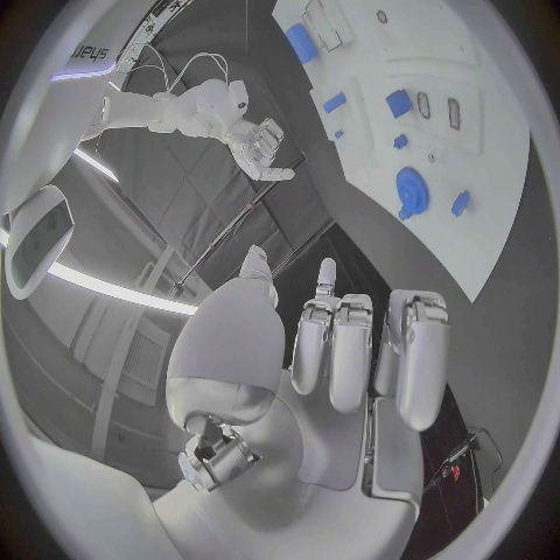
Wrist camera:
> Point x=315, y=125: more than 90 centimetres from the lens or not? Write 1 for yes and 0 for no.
0
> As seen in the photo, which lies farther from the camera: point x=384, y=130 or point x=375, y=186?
point x=375, y=186
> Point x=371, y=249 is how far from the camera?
50.1 centimetres
